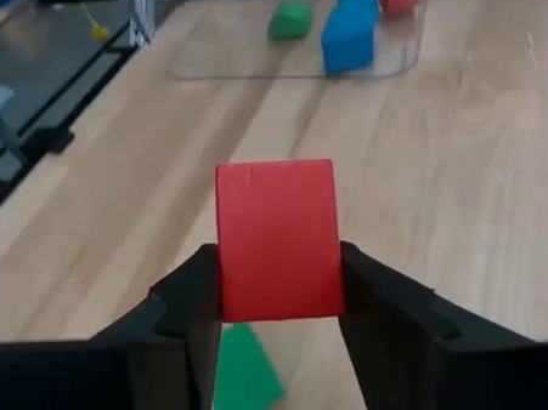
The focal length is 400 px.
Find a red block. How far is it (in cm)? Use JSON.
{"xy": [276, 214], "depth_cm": 9.7}
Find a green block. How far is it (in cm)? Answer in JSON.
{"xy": [289, 21], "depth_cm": 36.0}
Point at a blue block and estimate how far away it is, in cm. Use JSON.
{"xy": [349, 28], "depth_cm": 30.0}
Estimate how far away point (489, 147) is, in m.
0.238
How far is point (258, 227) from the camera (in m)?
0.097
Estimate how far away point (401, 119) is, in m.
0.272
